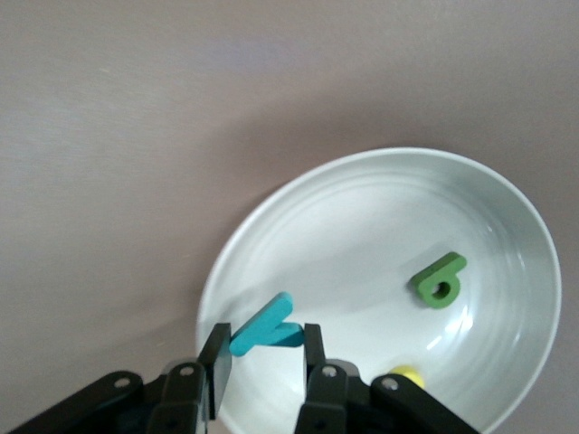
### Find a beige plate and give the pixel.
(x=361, y=235)

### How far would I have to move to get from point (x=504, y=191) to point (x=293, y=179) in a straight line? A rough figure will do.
11cm

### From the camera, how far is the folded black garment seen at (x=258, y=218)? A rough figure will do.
folded black garment not found

